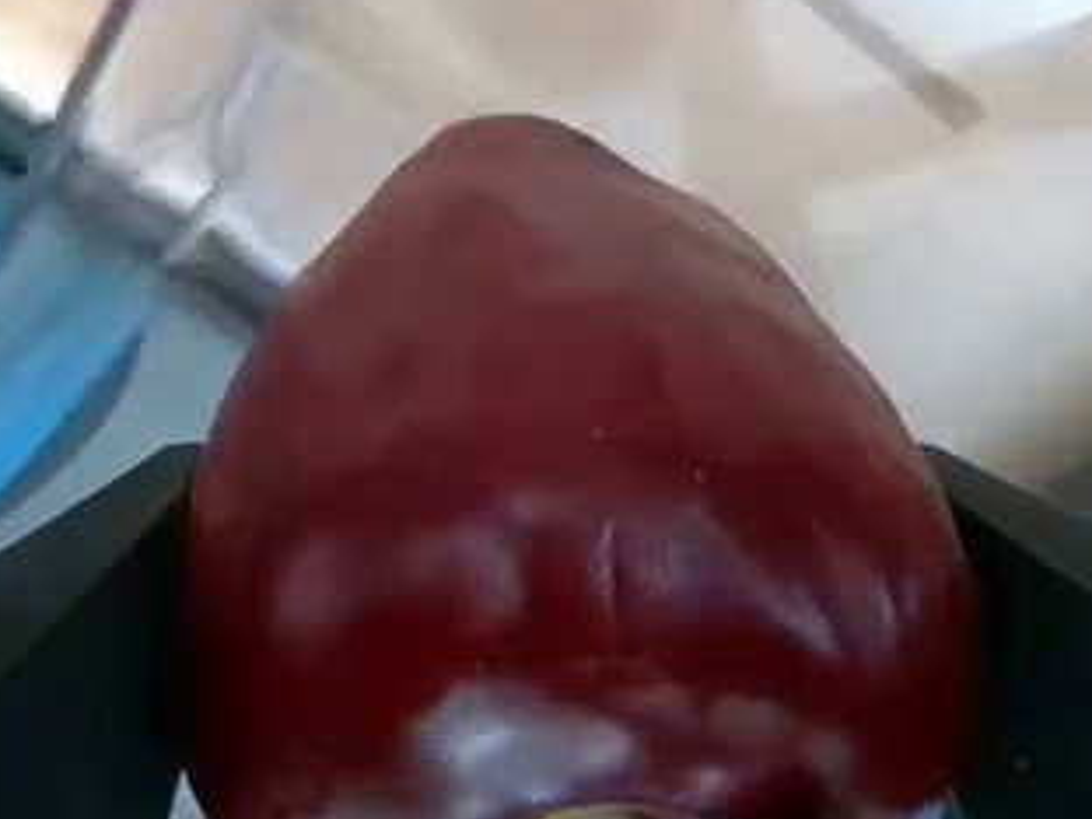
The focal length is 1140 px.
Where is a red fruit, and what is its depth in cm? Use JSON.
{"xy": [579, 586], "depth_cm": 7.1}
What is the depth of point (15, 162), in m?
0.21
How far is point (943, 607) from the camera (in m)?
0.08
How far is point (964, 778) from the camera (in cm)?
8.7
